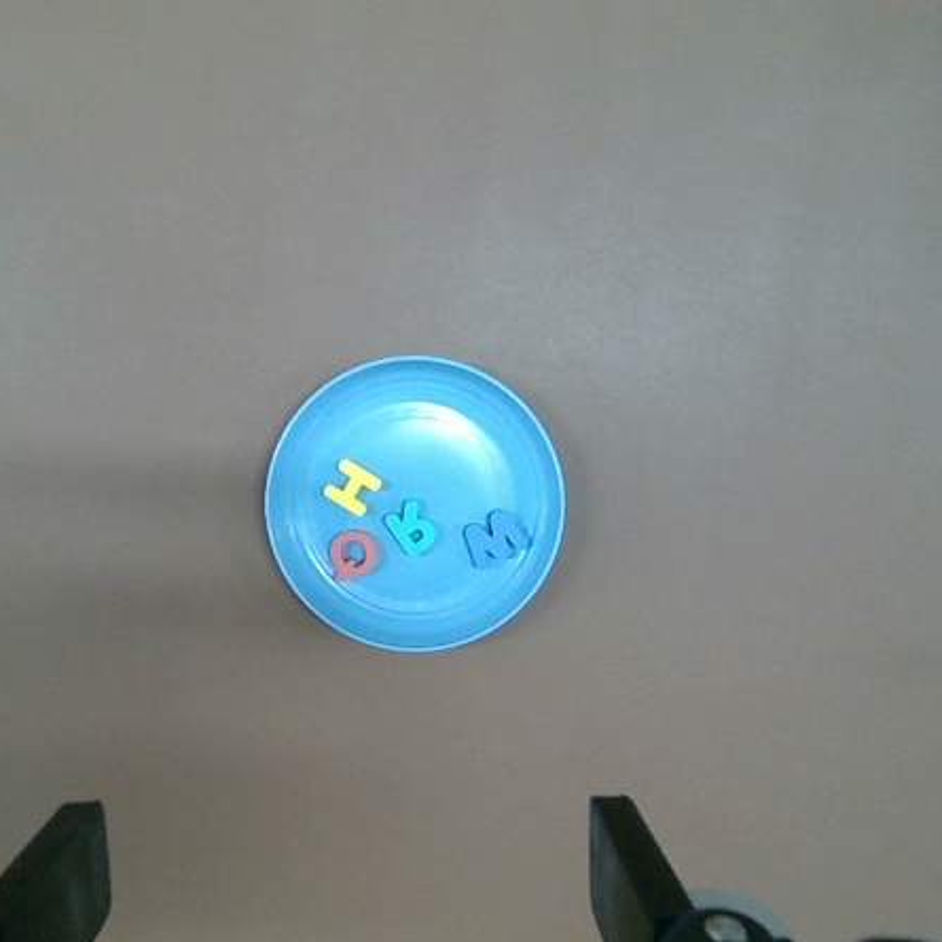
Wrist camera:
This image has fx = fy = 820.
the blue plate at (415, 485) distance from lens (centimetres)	56.0
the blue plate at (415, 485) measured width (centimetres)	19.8
